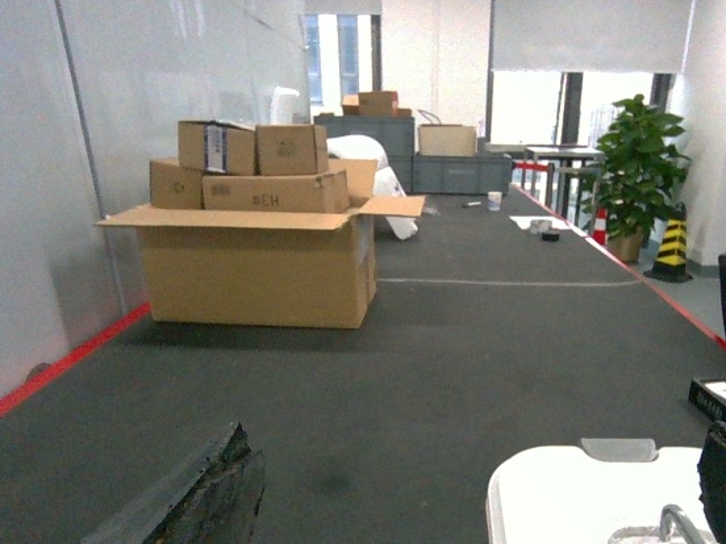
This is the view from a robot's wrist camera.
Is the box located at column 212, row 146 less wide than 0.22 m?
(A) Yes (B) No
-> A
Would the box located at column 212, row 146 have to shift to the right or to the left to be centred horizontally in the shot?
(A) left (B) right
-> B
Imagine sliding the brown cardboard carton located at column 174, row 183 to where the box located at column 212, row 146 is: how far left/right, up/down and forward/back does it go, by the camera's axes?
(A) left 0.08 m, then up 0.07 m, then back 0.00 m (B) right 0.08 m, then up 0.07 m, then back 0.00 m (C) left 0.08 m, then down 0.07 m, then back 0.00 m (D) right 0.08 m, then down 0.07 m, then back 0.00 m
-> B
